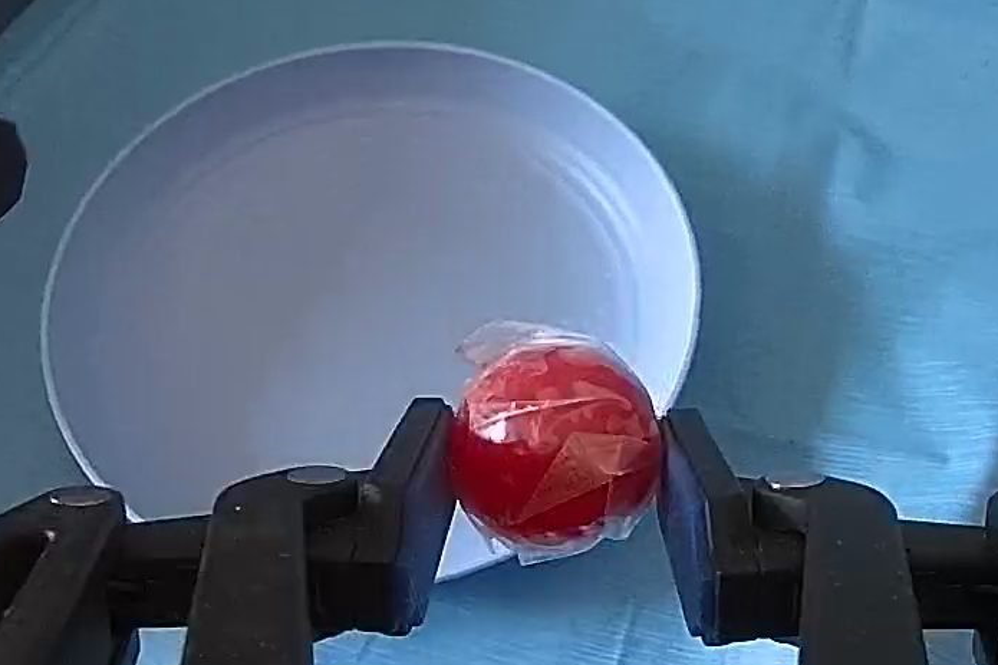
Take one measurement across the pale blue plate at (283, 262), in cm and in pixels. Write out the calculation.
Real span ≈ 19.4 cm
Edge pixels: (41, 330), (674, 189)
Apparent span = √((674 - 41)² + (330 - 189)²) = 649 px
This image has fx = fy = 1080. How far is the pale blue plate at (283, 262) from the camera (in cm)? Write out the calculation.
Depth = focal length × real span / apparent span = 1080 × 19.4 / 649 = 32.3 cm
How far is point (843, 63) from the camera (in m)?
0.395
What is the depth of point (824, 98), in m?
0.384
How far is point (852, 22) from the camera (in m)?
0.410
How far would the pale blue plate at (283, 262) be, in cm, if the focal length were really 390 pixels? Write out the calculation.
Depth = focal length × real span / apparent span = 390 × 19.4 / 649 = 11.7 cm
